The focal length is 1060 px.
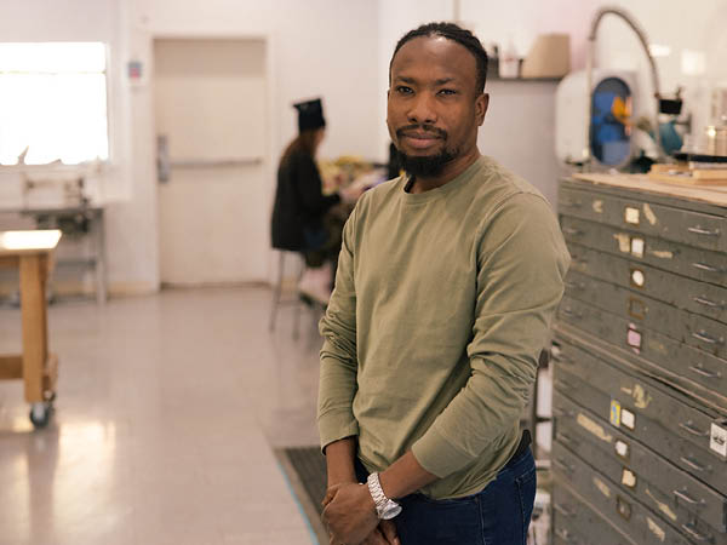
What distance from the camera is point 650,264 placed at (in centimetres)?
290

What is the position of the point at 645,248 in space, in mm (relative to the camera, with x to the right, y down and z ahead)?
(775, -65, 2918)

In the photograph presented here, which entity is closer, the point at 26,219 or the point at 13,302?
the point at 26,219

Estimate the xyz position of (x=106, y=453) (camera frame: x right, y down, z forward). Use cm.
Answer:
(-124, 87, 512)

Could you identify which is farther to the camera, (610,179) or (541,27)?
(541,27)

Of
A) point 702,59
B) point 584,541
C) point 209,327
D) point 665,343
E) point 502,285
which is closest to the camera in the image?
point 502,285

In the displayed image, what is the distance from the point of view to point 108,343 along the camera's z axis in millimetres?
7379

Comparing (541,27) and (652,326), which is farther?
(541,27)

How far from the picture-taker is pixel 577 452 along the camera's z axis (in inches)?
134

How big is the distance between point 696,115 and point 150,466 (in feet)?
9.42

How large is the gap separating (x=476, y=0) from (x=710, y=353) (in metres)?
4.89

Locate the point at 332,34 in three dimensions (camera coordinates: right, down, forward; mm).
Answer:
(-269, -2073, 9234)

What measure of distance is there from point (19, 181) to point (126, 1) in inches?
67.6

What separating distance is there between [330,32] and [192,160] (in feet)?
5.44

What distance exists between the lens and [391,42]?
29.2ft

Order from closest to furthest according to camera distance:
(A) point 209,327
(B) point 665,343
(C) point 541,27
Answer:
(B) point 665,343 → (C) point 541,27 → (A) point 209,327

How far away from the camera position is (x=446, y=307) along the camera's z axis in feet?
5.74

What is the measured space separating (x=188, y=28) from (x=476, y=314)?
305 inches

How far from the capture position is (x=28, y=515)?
171 inches

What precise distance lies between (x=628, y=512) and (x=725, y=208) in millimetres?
1015

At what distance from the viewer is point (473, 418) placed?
1710 mm

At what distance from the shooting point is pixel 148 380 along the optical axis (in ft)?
21.0

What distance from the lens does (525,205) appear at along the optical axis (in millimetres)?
1725
